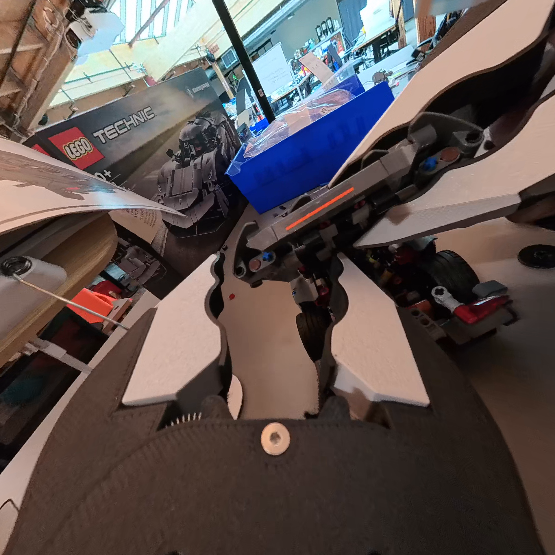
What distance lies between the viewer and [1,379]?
2.283 feet

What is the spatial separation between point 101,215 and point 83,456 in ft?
0.579

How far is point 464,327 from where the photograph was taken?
4.88 inches

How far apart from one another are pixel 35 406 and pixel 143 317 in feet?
3.810

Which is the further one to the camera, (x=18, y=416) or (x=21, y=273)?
(x=18, y=416)

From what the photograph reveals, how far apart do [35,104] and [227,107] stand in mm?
3629

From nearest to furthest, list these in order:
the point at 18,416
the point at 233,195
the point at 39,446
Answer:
the point at 39,446 < the point at 233,195 < the point at 18,416

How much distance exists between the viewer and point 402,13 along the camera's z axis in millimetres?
3830

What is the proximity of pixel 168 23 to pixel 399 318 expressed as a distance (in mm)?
7515

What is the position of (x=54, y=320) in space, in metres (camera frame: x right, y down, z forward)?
(-0.788, 0.151, 0.824)

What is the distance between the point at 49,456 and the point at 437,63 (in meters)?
0.188

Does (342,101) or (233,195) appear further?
(233,195)

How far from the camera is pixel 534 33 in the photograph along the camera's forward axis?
84mm

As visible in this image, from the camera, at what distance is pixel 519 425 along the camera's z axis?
4.78 inches

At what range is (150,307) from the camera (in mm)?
429

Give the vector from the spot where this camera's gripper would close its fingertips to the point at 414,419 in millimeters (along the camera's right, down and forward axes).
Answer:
(33, 50, -96)

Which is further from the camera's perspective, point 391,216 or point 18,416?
point 18,416

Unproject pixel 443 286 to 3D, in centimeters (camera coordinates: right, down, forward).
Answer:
(10.2, 0.6, 14.3)

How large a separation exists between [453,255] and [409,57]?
3.445 metres

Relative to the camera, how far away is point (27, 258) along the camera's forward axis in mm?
125

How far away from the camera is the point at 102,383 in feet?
0.210

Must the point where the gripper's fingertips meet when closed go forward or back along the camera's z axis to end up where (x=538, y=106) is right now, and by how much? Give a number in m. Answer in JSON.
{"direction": "back", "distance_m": 0.070}

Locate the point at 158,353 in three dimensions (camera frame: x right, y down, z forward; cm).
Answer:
(-3.7, 2.3, 7.2)

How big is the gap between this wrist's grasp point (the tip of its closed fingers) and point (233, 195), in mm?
420

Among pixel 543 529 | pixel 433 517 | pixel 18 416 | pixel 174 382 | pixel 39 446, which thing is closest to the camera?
pixel 433 517

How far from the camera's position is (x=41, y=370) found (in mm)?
822

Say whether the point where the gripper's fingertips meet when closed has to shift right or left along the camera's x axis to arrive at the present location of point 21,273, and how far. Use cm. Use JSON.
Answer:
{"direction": "left", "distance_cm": 13.3}
